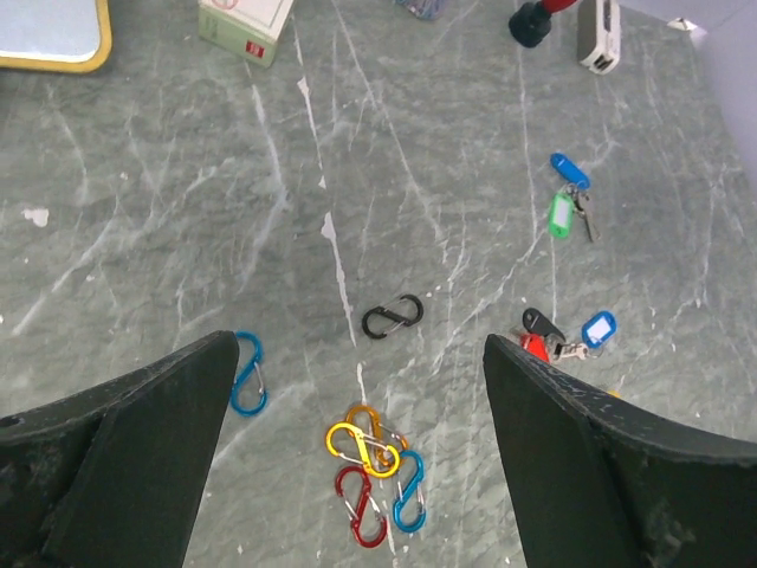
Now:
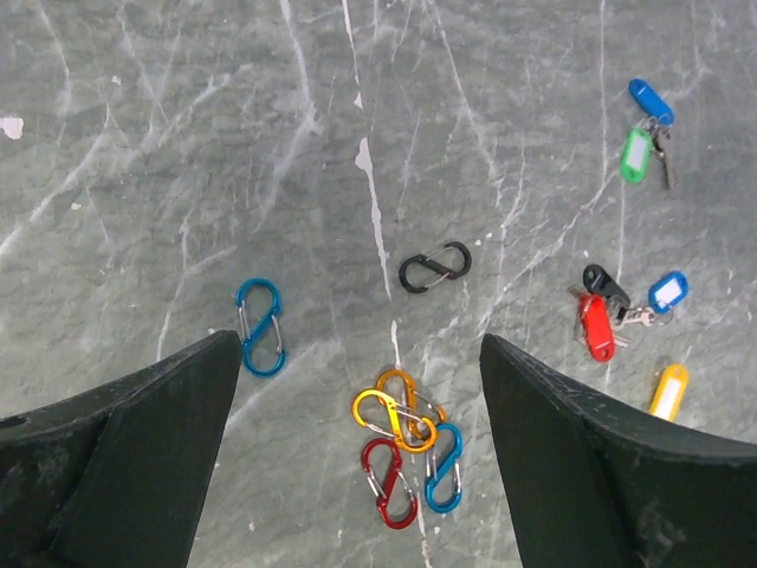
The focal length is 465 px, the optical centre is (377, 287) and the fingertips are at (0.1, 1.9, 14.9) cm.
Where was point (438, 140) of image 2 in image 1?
[390, 211]
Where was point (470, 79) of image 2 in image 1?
[415, 161]
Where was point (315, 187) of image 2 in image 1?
[288, 254]
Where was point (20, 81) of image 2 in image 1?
[47, 180]
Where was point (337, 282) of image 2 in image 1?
[309, 332]
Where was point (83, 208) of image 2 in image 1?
[96, 280]
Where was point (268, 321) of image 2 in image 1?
[251, 367]
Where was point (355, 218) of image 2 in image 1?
[322, 278]
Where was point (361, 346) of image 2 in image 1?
[331, 386]
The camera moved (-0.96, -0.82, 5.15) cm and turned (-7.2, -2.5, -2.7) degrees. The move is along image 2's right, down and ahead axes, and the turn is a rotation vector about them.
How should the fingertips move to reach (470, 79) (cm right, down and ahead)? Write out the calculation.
Same point in image 1: (415, 161)
Lens distortion: small
Without the rotation = (415, 161) rotated by (7.2, 2.5, 2.7) degrees = (445, 97)
Shift in x = 445 - 470 = -25 px
Pixels from centre = 445 - 377 = 68 px
Depth = (focal length * move right - pixels from centre * move ahead) / shift = (465 * (-0.96) - 68 * 5.15) / (-25) = (-446.4 - 350.2) / (-25) = -796.6 / (-25) = 31.9 cm
Right of the camera = (x - centre x) * depth / focal length = (470 - 377) * 31.9 / 465 = 6.4 cm
Down from the camera = (y - centre y) * depth / focal length = (79 - 287) * 31.9 / 465 = -14.3 cm
Offset = (right, down, depth) - fingertips = (6.4, -14.3, 31.9) - (0.1, 1.9, 14.9) = (6.3, -16.2, 17.0) cm
If I closed now, would that point be between the fingertips? no
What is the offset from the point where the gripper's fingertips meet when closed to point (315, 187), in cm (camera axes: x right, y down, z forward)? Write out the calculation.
Same point in image 1: (288, 254)
Lens distortion: small
Without the rotation = (288, 254) rotated by (7.2, 2.5, 2.7) degrees = (311, 191)
Shift in x = 311 - 315 = -4 px, too small to triangulate
Depth by eye: about 26.8 cm
Right of the camera = (x - centre x) * depth / focal length = (315 - 377) * 26.8 / 465 = -3.6 cm
Down from the camera = (y - centre y) * depth / focal length = (187 - 287) * 26.8 / 465 = -5.8 cm
Offset = (right, down, depth) - fingertips = (-3.6, -5.8, 26.8) - (0.1, 1.9, 14.9) = (-3.7, -7.7, 11.9) cm
If I closed now, would that point be between the fingertips? no
